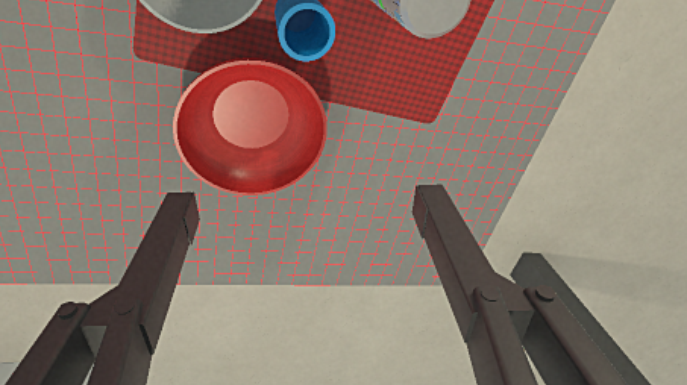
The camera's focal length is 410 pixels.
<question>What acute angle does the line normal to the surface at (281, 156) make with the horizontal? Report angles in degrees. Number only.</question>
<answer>50</answer>
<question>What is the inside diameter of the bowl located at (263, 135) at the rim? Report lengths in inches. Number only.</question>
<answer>5.8</answer>
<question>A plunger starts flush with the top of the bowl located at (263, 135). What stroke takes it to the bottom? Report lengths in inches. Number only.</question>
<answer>1.7</answer>
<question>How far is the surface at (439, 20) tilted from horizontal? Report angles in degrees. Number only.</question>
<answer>0</answer>
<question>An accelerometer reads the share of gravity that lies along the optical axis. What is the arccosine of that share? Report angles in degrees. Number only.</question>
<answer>39</answer>
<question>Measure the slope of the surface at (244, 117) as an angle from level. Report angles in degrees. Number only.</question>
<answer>0</answer>
